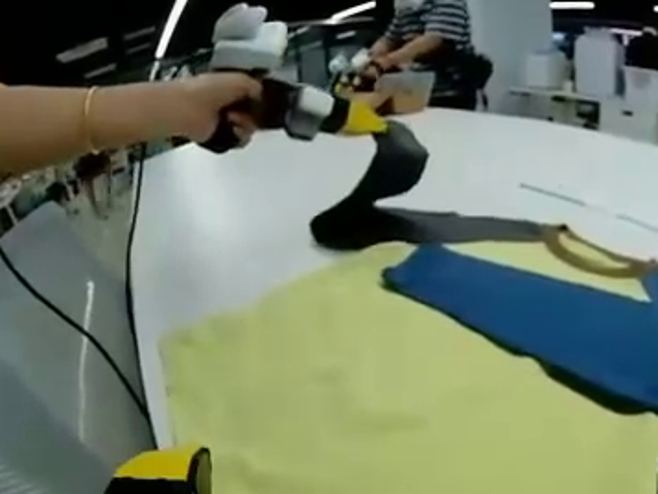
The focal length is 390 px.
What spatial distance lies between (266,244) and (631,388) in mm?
428

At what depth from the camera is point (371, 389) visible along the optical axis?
9.73 inches

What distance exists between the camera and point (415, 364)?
260 mm

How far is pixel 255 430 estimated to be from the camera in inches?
9.20

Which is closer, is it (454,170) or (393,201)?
(393,201)

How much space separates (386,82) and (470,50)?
442 millimetres

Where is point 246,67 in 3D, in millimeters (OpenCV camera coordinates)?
(-81, -157, 317)

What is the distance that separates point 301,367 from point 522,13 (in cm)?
342.0

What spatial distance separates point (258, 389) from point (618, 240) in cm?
40.8

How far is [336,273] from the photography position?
397 mm

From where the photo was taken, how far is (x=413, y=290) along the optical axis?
335 millimetres

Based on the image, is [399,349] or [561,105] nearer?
[399,349]

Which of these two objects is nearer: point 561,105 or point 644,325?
point 644,325

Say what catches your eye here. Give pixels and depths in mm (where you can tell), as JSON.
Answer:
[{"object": "dark sleeve", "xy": [378, 190]}, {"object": "blue panel", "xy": [572, 319], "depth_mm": 256}, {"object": "garment", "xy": [406, 448], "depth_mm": 199}]

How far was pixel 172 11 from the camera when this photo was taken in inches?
163.59

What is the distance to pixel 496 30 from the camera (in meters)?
2.48

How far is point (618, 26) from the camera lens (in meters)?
3.85

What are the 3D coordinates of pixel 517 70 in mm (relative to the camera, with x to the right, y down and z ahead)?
(1390, -1437, 2613)
